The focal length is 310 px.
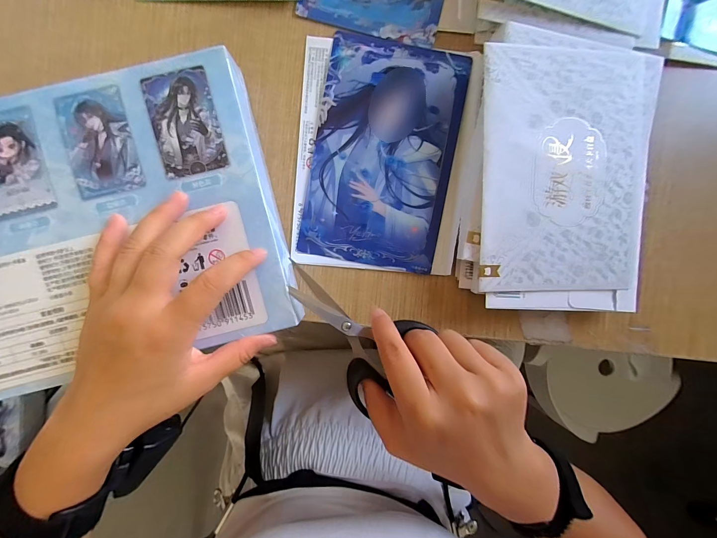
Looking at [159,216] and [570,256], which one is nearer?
[159,216]

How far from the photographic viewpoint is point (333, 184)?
0.246 metres

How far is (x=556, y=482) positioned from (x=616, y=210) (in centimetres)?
20.1

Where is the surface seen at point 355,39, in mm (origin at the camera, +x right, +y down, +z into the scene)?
(-2, -180, 244)

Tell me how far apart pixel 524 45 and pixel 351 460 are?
40.4cm

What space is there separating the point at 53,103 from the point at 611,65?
15.28 inches

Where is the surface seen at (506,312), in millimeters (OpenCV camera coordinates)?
(122, 36, 257)

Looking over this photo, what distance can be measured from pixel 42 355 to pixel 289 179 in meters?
0.208

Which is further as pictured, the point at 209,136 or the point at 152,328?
the point at 209,136

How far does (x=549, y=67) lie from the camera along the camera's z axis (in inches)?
8.93

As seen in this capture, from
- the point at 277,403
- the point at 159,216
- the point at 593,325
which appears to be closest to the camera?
the point at 159,216

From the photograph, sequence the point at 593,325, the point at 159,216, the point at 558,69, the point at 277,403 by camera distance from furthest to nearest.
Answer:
the point at 277,403 > the point at 593,325 > the point at 558,69 > the point at 159,216

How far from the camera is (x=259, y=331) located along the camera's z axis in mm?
213

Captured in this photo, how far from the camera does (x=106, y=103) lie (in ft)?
0.659

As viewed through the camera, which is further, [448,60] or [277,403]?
[277,403]

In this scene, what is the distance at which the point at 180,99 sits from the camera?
20.2 cm

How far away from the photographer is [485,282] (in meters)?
0.233

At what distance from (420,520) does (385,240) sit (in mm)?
207

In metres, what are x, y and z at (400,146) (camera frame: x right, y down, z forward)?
(0.033, -0.096, 0.245)

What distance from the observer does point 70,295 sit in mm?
207

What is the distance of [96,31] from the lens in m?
0.238

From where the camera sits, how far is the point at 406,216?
0.814 ft

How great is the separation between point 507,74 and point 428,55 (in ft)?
0.210
